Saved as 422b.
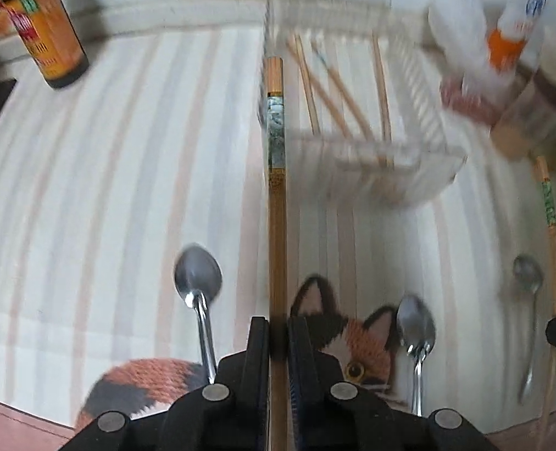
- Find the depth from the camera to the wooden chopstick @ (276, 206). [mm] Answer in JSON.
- {"estimate_mm": 126}
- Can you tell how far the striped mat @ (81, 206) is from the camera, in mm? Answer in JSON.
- {"estimate_mm": 287}
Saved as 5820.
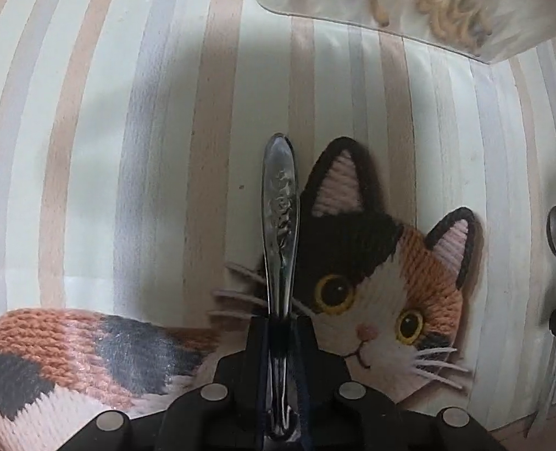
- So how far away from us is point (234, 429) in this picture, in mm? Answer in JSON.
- {"estimate_mm": 64}
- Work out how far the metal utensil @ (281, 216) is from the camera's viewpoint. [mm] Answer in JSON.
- {"estimate_mm": 125}
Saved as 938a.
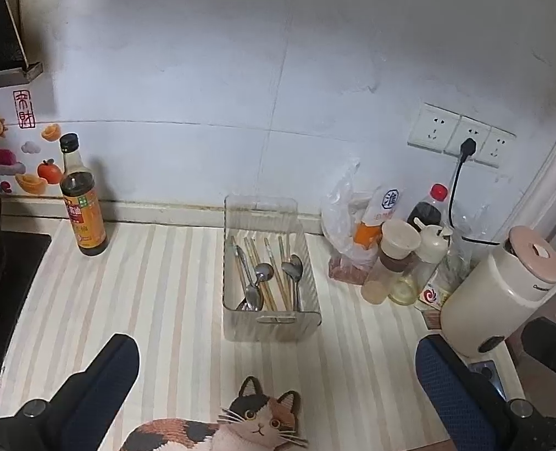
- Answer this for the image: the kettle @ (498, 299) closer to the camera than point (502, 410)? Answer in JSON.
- {"estimate": false}
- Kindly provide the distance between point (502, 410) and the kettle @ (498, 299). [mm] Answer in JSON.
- {"estimate_mm": 520}
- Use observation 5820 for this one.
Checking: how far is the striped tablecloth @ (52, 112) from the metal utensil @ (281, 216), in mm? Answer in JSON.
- {"estimate_mm": 111}
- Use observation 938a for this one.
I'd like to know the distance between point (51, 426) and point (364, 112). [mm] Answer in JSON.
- {"estimate_mm": 598}
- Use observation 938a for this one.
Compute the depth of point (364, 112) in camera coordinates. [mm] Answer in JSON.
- {"estimate_mm": 561}
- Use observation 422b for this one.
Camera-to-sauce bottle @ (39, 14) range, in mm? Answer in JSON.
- {"estimate_mm": 240}
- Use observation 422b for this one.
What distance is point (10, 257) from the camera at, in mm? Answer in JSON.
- {"estimate_mm": 261}
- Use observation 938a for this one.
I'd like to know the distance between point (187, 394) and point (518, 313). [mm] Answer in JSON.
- {"estimate_mm": 560}
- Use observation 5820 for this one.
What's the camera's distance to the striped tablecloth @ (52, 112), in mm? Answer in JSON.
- {"estimate_mm": 119}
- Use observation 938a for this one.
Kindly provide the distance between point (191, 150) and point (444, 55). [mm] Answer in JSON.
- {"estimate_mm": 485}
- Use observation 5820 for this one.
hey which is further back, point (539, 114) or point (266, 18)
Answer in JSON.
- {"estimate": "point (539, 114)"}
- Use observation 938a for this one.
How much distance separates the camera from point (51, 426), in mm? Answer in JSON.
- {"estimate_mm": 59}
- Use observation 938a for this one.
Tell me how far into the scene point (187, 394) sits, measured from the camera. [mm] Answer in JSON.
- {"estimate_mm": 446}
